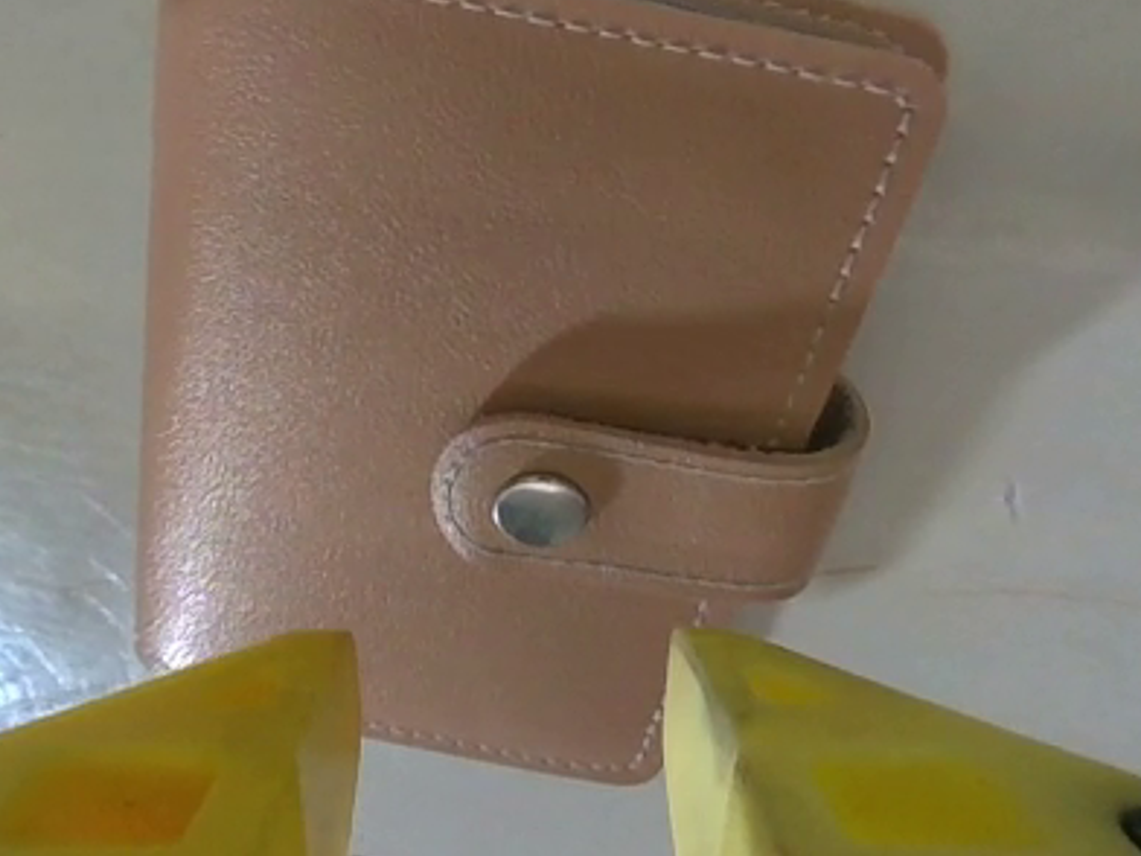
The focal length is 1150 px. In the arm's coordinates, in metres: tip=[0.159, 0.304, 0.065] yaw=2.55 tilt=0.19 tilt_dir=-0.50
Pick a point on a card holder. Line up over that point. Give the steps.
Card holder: at (534, 342)
Going straight down, the gripper lands at: (564, 486)
Gap right in the image: about -0.005 m
Gap up in the image: about 0.015 m
Image right, in the arm's axes = (cos(yaw), sin(yaw)) = (cos(2.55), sin(2.55)) = (-0.830, 0.558)
Image up, in the arm's axes = (-sin(yaw), cos(yaw)) = (-0.558, -0.830)
Move = gap right * image right + gap up * image up = -0.005 * (-0.830, 0.558) + 0.015 * (-0.558, -0.830) = (-0.004, -0.015) m
Target = tip + move = (0.159, 0.304) + (-0.004, -0.015) = (0.155, 0.289) m
Length of the move = sqrt((-0.004)^2 + (-0.015)^2) = 0.016 m
Lined up to begin with (within 0.02 m)? 0.016 < 0.02, so yes
